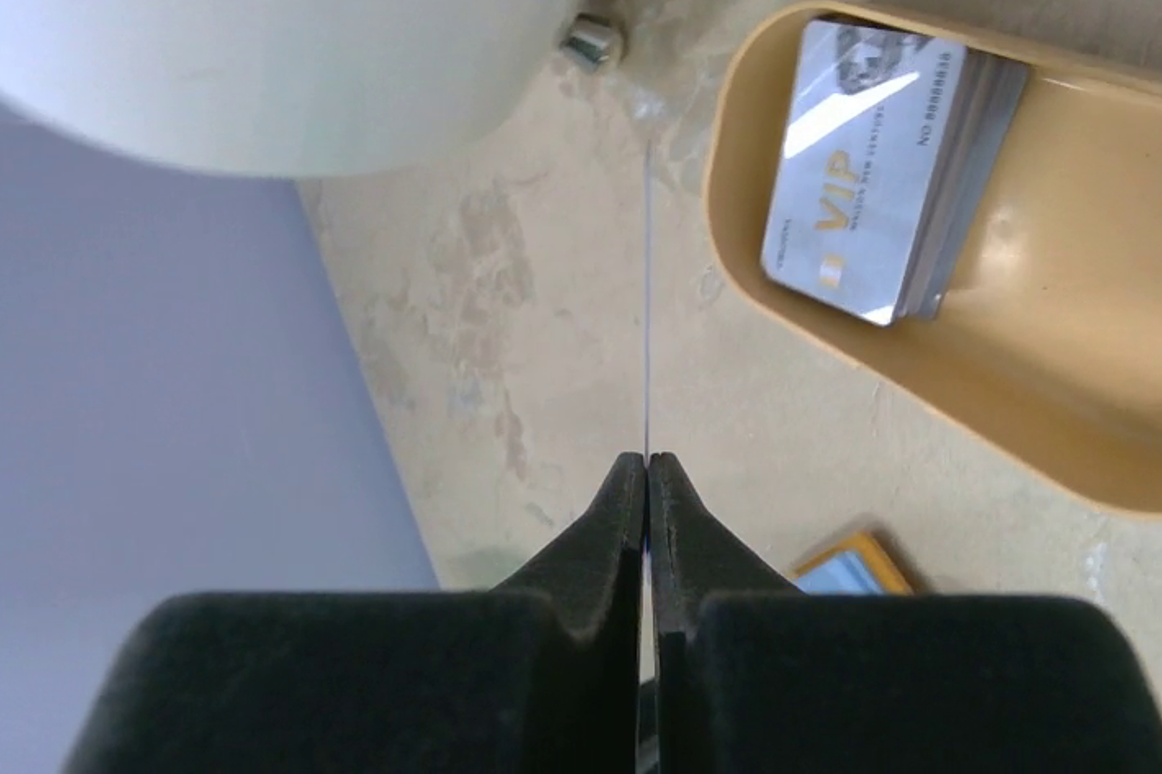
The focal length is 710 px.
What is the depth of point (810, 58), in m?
0.22
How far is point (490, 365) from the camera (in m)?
0.53
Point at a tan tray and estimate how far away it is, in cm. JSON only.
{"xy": [1125, 355], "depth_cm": 20.9}
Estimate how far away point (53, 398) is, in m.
0.64
